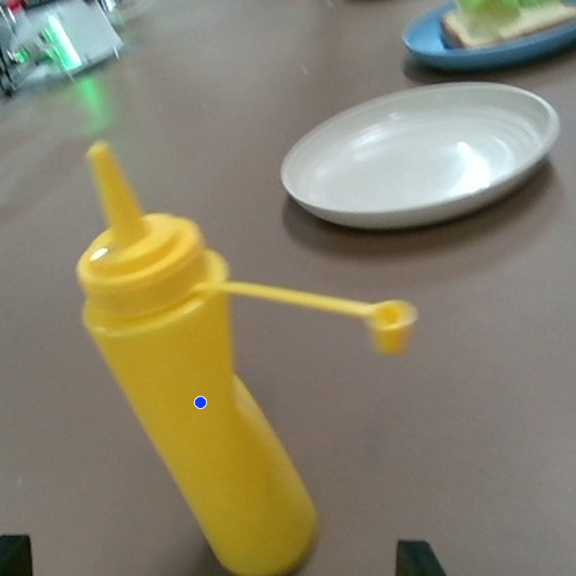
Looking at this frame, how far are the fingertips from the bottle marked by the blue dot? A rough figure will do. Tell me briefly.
5 cm in a straight line.
